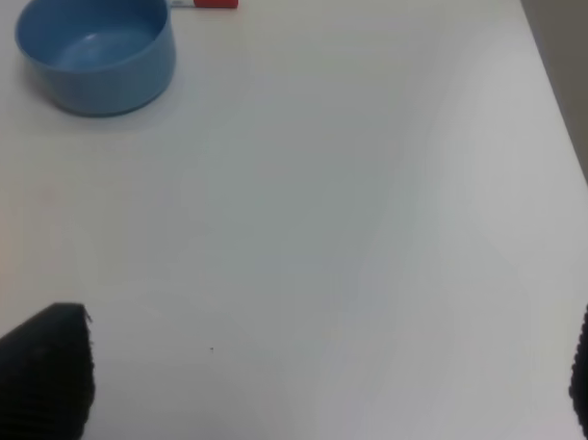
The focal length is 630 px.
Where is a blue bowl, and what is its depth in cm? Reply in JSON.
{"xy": [94, 34], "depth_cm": 54.4}
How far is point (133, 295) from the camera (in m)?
0.41
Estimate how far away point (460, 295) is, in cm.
41.1
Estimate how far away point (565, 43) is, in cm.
94.2
